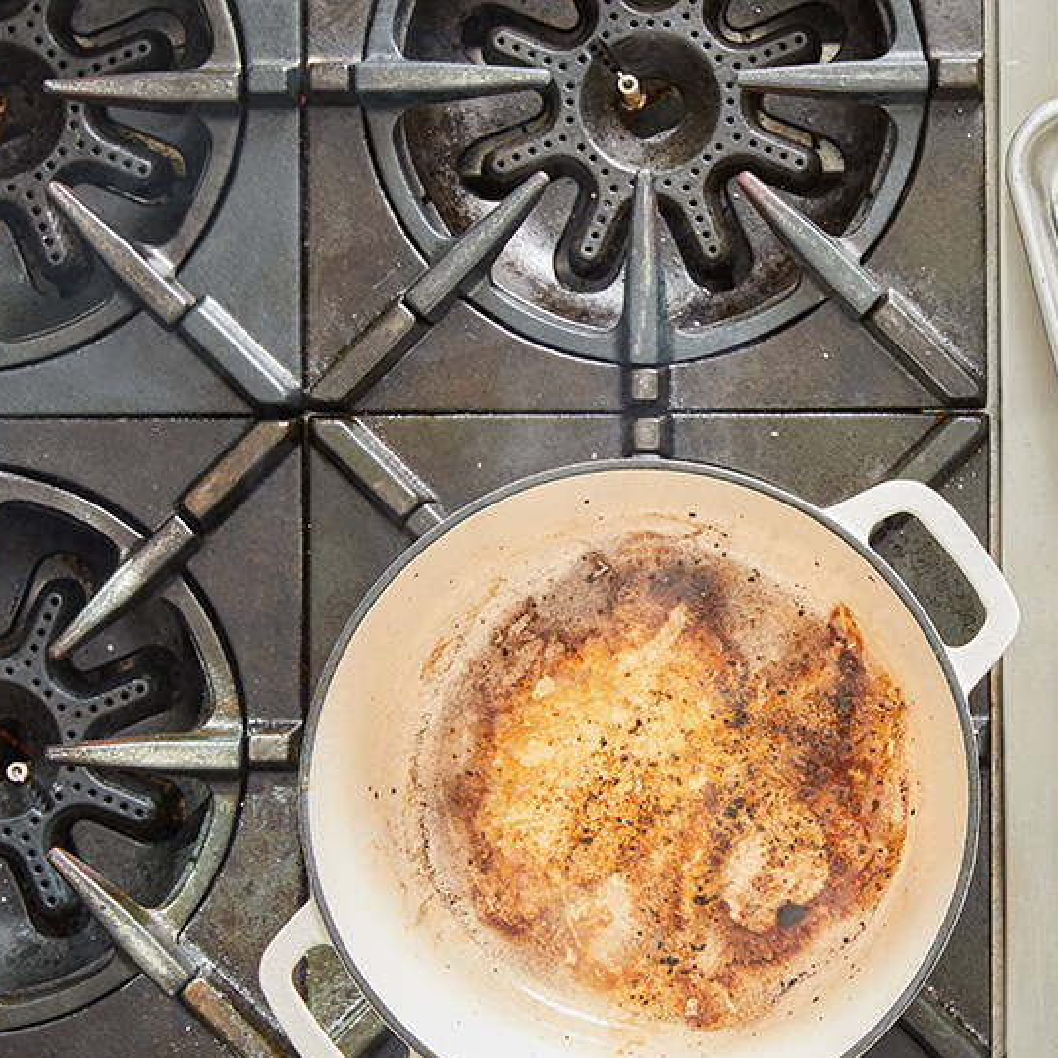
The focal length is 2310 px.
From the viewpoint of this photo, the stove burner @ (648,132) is 105.2 cm away.
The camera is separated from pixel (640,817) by 102.5 cm.
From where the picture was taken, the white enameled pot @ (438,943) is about 103.0 cm away.
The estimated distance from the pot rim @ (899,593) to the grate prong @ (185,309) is 34.4 cm.
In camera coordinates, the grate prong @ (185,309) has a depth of 102.0 cm.
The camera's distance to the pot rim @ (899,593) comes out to 95.9 cm.
